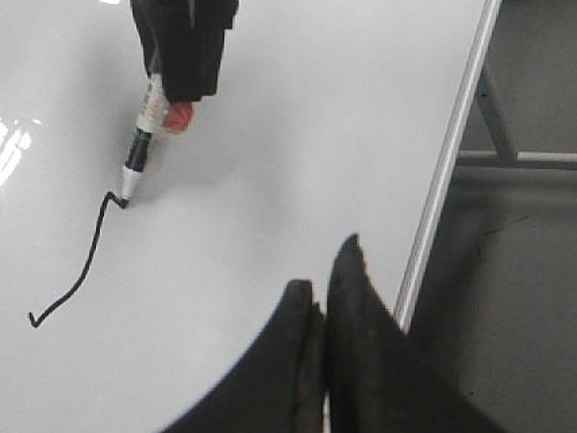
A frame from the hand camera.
Distance of the spot at 573,133 from the lens? A rough figure will do. Tell me briefly. Answer: About 135 cm from the camera.
Which is the far one, the spot at 237,432 or the spot at 211,263? Tell me briefly. Answer: Farther: the spot at 211,263
how far between the spot at 237,432 and the spot at 150,30
A rough figure will do. Tell me briefly. Answer: My estimate is 34 cm.
Distance of the spot at 26,409 from the lens? A rough figure will do. Tell me briefly. Answer: It's 40 cm away.
How far away from the viewer does the spot at 150,30 sit? A rough figure will do. Tell me briefly. Answer: I'd say 38 cm.
